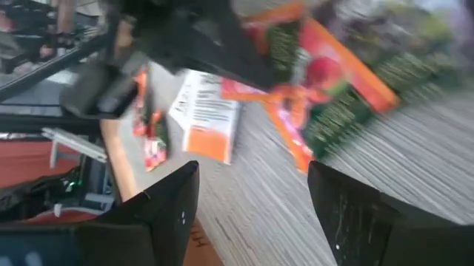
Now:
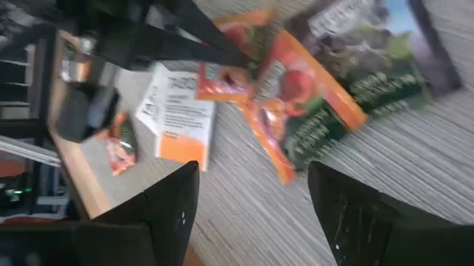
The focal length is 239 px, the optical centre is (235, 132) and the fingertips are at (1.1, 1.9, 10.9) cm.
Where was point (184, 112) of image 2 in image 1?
[211, 106]
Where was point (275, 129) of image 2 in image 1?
[297, 118]
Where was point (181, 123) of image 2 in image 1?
[208, 117]
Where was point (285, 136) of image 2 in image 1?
[307, 124]
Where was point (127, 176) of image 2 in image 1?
[158, 172]
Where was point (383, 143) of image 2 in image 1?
[415, 130]
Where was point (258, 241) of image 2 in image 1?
[275, 239]
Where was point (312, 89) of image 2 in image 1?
[338, 75]
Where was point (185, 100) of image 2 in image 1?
[214, 95]
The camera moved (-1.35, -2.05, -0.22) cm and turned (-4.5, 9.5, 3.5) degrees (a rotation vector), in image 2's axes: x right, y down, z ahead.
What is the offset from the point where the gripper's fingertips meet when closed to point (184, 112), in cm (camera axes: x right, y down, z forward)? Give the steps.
Same point in image 1: (211, 106)
Lens distortion: small
With the camera's turn undone = (211, 106) rotated by (4.5, -9.5, -3.5) degrees = (167, 88)
Shift in y = 88 - 112 = -24 px
Pixels from centre = 88 - 132 = -44 px
Depth = (focal length · move down - pixels from centre · move ahead) / shift = (239 · (-2.05) - (-44) · (-0.22)) / (-24) = (-489.95 - 9.68) / (-24) = -499.63 / (-24) = 20.8 cm
Right of the camera = (x - centre x) · depth / focal length = (184 - 235) · 20.8 / 239 = -4.4 cm
Down from the camera = (y - centre y) · depth / focal length = (112 - 132) · 20.8 / 239 = -1.7 cm
Offset = (right, down, depth) - fingertips = (-4.4, -1.7, 20.8) - (1.1, 1.9, 10.9) = (-5.5, -3.6, 9.9) cm
Would closing now pinch that exact spot? no
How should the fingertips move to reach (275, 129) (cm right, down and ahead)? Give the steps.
Same point in image 1: (297, 118)
Lens distortion: small
With the camera's turn undone = (297, 118) rotated by (4.5, -9.5, -3.5) degrees = (255, 97)
Shift in y = 97 - 129 = -32 px
Pixels from centre = 97 - 132 = -35 px
Depth = (focal length · move down - pixels from centre · move ahead) / shift = (239 · (-2.05) - (-35) · (-0.22)) / (-32) = (-489.95 - 7.7) / (-32) = -497.65 / (-32) = 15.6 cm
Right of the camera = (x - centre x) · depth / focal length = (275 - 235) · 15.6 / 239 = 2.6 cm
Down from the camera = (y - centre y) · depth / focal length = (129 - 132) · 15.6 / 239 = -0.2 cm
Offset = (right, down, depth) - fingertips = (2.6, -0.2, 15.6) - (1.1, 1.9, 10.9) = (1.5, -2.1, 4.7) cm
Would closing now pinch that exact spot? no
